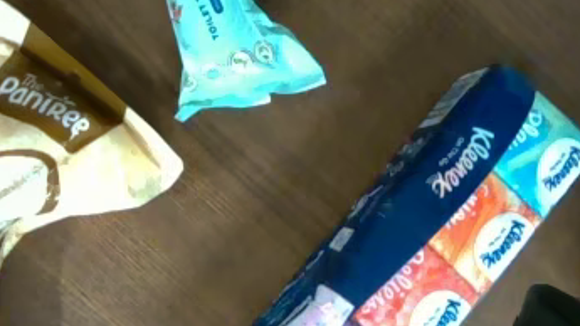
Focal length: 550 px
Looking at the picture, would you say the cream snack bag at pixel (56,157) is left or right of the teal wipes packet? left
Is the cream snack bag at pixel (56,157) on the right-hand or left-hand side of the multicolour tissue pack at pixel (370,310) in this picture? left
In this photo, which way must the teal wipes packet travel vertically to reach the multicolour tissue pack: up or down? down
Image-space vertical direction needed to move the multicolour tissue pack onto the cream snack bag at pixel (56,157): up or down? up
